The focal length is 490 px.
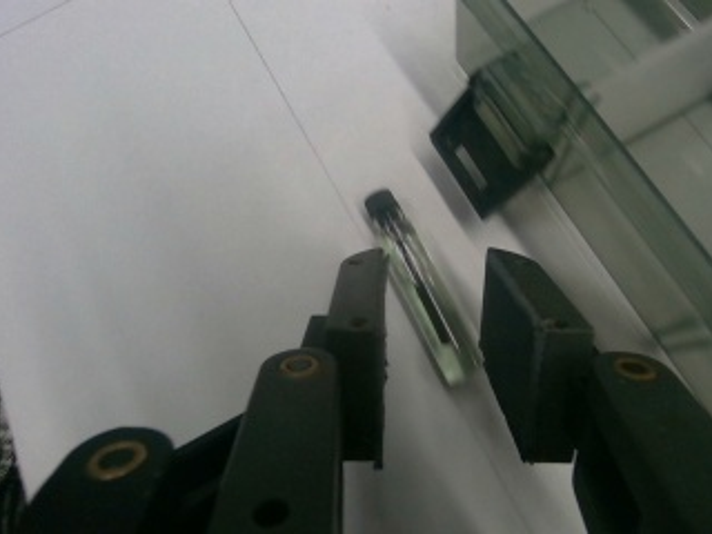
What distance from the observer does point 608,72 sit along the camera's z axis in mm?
131

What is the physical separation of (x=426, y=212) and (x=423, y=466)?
2.55 inches

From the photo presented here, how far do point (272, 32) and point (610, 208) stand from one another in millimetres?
116

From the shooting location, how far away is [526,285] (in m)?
0.080

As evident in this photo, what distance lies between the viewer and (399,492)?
0.115 m

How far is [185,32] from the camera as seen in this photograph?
0.160 metres

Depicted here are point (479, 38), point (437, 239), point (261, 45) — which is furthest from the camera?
point (261, 45)

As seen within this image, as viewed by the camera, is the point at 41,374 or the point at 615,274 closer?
the point at 615,274

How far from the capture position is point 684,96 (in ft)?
0.372

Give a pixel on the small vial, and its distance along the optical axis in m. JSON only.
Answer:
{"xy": [423, 292], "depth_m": 0.122}

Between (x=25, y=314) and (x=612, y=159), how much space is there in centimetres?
15.7

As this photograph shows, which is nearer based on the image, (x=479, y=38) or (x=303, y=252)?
(x=479, y=38)

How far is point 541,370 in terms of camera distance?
0.228 ft

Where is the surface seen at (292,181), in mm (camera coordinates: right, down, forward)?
(-18, -24, 140)

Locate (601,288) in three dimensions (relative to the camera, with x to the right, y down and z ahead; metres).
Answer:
(0.062, 0.005, 0.117)

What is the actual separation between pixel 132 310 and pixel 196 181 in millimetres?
41

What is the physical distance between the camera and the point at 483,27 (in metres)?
0.103

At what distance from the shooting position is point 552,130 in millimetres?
95
